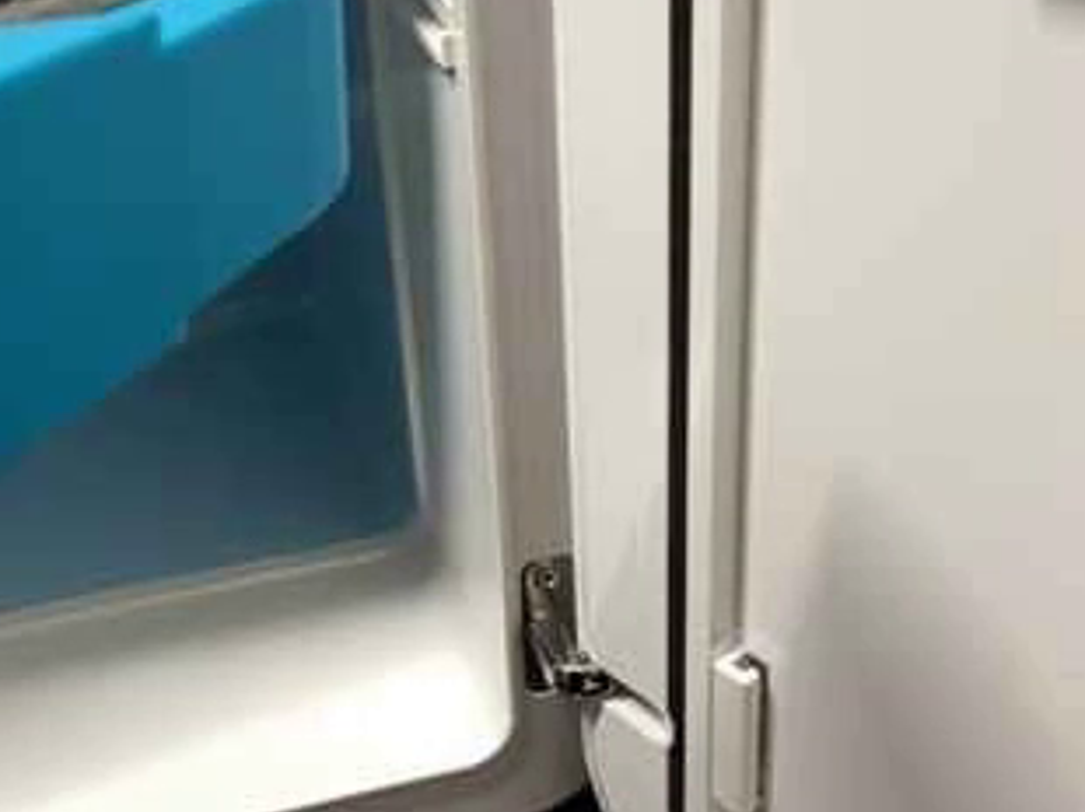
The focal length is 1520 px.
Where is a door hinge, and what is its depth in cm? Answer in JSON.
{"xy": [561, 670], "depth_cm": 31.2}
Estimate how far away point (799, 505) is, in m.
0.253
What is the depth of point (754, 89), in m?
0.230
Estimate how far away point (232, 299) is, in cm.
50.3
